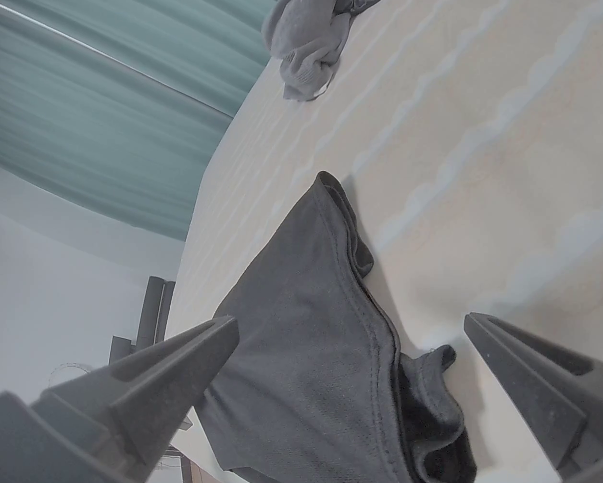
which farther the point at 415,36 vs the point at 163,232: The point at 163,232
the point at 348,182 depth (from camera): 8 inches
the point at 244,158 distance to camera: 24 inches
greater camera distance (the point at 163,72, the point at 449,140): The point at 163,72
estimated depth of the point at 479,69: 4 inches
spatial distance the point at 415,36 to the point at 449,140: 6 inches
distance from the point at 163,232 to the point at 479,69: 114 inches
